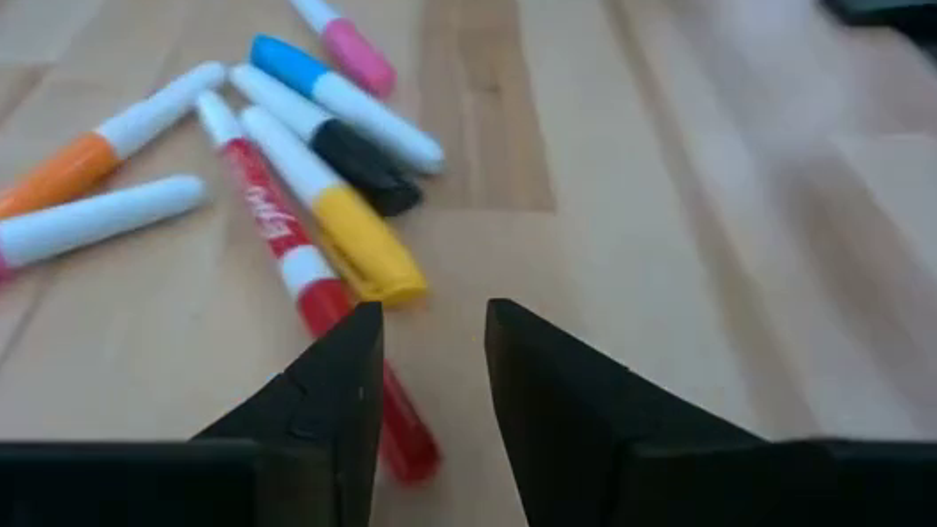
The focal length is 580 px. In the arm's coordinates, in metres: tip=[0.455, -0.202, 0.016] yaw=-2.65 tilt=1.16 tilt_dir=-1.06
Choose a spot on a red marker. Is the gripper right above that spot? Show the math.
Red marker: at (409, 448)
Going straight down, the gripper lands at: (439, 385)
Gap right in the picture ≈ -0.007 m
Gap up in the picture ≈ -0.015 m
Picture right, in the arm's axes = (cos(yaw), sin(yaw)) = (cos(-2.65), sin(-2.65)) = (-0.882, -0.472)
Picture up, in the arm's axes = (-sin(yaw), cos(yaw)) = (0.472, -0.882)
Move = gap right · picture right + gap up · picture up = -0.007 · (-0.882, -0.472) + (-0.015) · (0.472, -0.882) = (-0.001, 0.017) m
Goal = tip + move = (0.455, -0.202) + (-0.001, 0.017) = (0.454, -0.185) m
Length of the move = √((-0.001)² + 0.017²) = 0.017 m
Lined up (within 0.02 m)? 0.017 < 0.02, so yes
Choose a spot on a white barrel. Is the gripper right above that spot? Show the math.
White barrel: at (38, 235)
Going straight down, the gripper lands at: (439, 385)
Gap right in the picture ≈ -0.097 m
Gap up in the picture ≈ 0.036 m
Picture right, in the arm's axes = (cos(yaw), sin(yaw)) = (cos(-2.65), sin(-2.65)) = (-0.882, -0.472)
Picture up, in the arm's axes = (-sin(yaw), cos(yaw)) = (0.472, -0.882)
Move = gap right · picture right + gap up · picture up = -0.097 · (-0.882, -0.472) + 0.036 · (0.472, -0.882) = (0.103, 0.014) m
Goal = tip + move = (0.455, -0.202) + (0.103, 0.014) = (0.558, -0.188) m
Length of the move = √(0.103² + 0.014²) = 0.104 m
Lined up (within 0.02 m)? 0.104 ≥ 0.02, so no
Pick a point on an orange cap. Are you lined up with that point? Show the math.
Orange cap: at (86, 160)
Going straight down, the gripper lands at: (439, 385)
Gap right in the picture ≈ -0.097 m
Gap up in the picture ≈ 0.067 m
Picture right, in the arm's axes = (cos(yaw), sin(yaw)) = (cos(-2.65), sin(-2.65)) = (-0.882, -0.472)
Picture up, in the arm's axes = (-sin(yaw), cos(yaw)) = (0.472, -0.882)
Move = gap right · picture right + gap up · picture up = -0.097 · (-0.882, -0.472) + 0.067 · (0.472, -0.882) = (0.117, -0.013) m
Goal = tip + move = (0.455, -0.202) + (0.117, -0.013) = (0.572, -0.215) m
Length of the move = √(0.117² + (-0.013)²) = 0.118 m
Lined up (within 0.02 m)? 0.118 ≥ 0.02, so no
